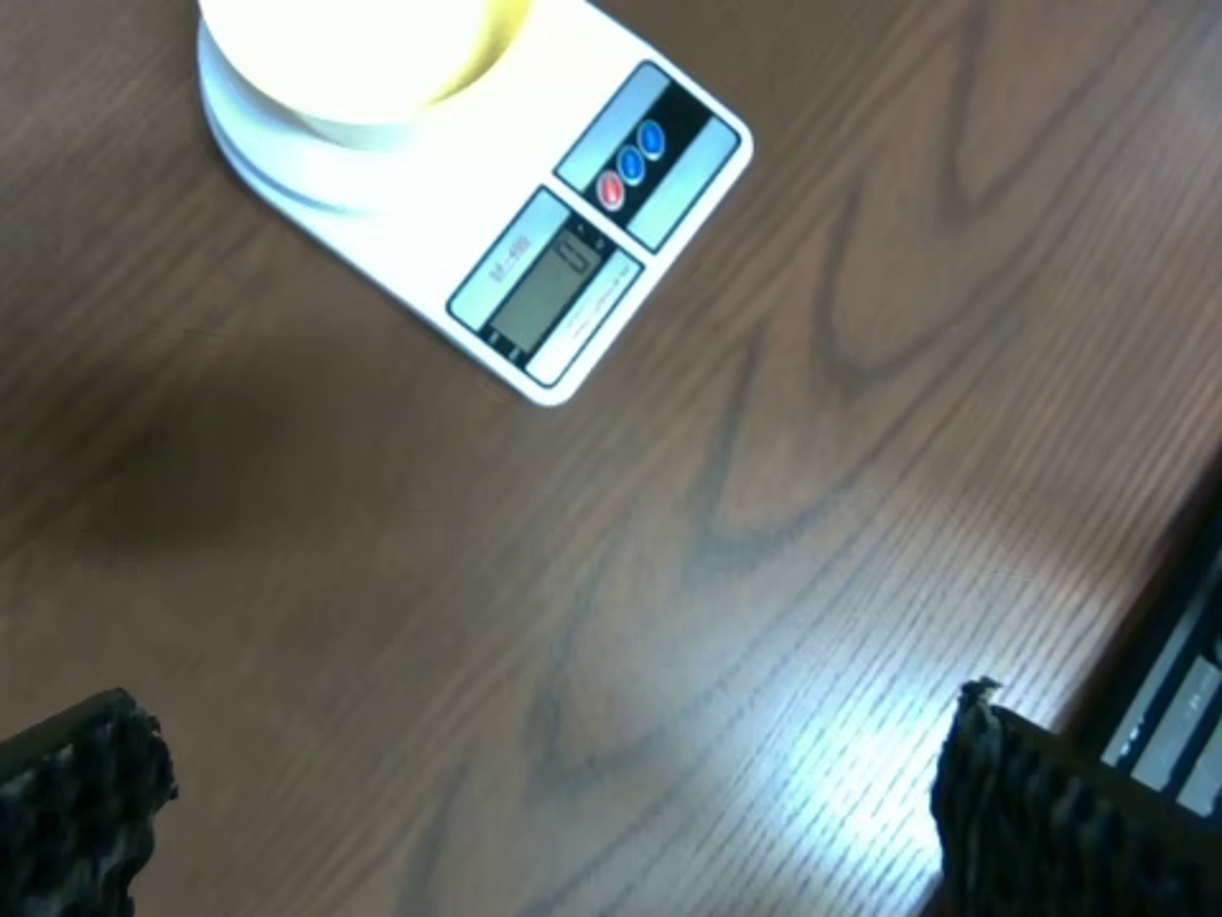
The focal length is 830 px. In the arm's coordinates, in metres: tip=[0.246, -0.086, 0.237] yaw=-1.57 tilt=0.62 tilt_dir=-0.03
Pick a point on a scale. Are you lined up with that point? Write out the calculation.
Scale: pixel (518, 220)
Spot straight below the gripper: (539, 643)
Offset right in the picture ≈ -0.011 m
Offset up in the picture ≈ 0.171 m
Picture right, in the arm's axes = (cos(yaw), sin(yaw)) = (cos(-1.57), sin(-1.57)) = (0.001, -1.000)
Picture up, in the arm's axes = (-sin(yaw), cos(yaw)) = (1.000, 0.001)
Move = offset right · picture right + offset up · picture up = -0.011 · (0.001, -1.000) + 0.171 · (1.000, 0.001) = (0.171, 0.011) m
Target = tip + move = (0.246, -0.086) + (0.171, 0.011) = (0.417, -0.075) m
Length of the move = √(0.171² + 0.011²) = 0.171 m
Lined up (within 0.02 m)? 0.171 ≥ 0.02, so no
